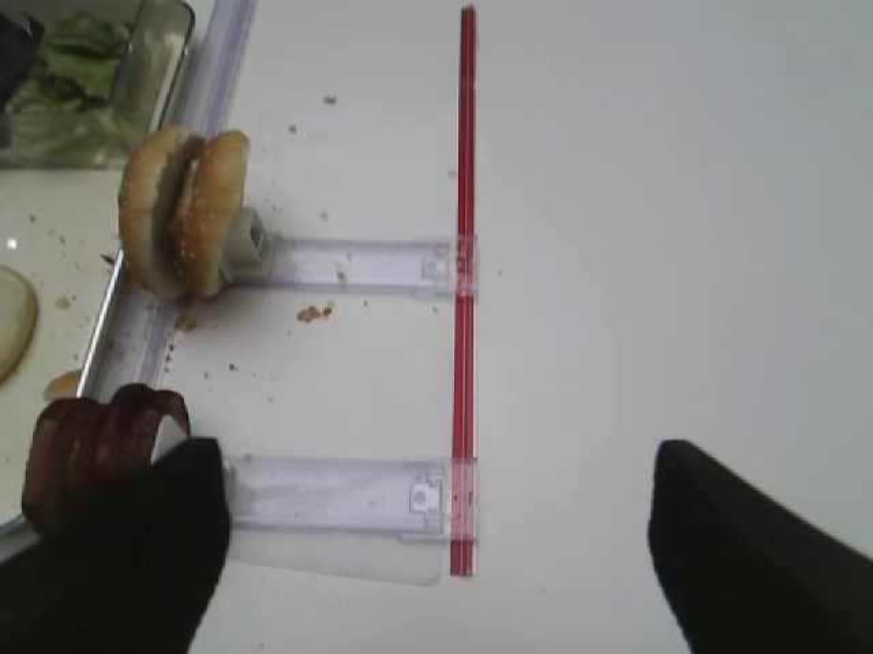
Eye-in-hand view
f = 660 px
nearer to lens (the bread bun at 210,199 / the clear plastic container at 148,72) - The bread bun
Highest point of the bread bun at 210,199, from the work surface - 8.3 centimetres
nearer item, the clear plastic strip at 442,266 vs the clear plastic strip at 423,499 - The clear plastic strip at 423,499
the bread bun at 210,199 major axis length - 7.6 centimetres
